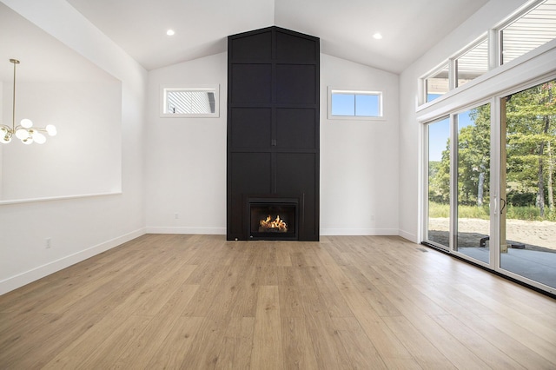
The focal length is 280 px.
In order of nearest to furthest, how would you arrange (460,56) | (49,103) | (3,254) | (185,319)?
(185,319) < (3,254) < (460,56) < (49,103)

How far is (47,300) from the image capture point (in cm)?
250

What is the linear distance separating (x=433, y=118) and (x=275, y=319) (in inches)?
166

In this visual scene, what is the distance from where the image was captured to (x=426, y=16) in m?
3.82

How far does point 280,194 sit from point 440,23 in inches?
138

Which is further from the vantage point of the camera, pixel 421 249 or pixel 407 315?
pixel 421 249

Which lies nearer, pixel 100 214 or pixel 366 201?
pixel 100 214

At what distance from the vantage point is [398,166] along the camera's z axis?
5.70 m

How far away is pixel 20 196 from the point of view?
15.7ft

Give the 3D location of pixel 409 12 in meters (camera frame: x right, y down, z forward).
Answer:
(1.81, -2.37, 3.83)

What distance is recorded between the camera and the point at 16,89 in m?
4.86

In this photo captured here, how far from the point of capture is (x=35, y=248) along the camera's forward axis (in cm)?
306

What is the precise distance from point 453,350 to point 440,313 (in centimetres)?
57

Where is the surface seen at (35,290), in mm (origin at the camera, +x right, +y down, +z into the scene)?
(-2379, 1034, 2729)

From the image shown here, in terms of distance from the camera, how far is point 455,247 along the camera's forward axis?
4121 mm

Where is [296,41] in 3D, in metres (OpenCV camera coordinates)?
(0.35, -2.66, 5.16)

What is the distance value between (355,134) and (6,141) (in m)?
5.78

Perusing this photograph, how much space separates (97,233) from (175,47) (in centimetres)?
342

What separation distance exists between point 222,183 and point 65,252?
2.77m

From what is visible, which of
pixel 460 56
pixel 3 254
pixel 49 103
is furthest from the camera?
pixel 49 103

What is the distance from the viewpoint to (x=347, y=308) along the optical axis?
2346mm

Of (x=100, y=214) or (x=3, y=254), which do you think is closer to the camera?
(x=3, y=254)

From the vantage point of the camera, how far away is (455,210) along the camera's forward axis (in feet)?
13.7
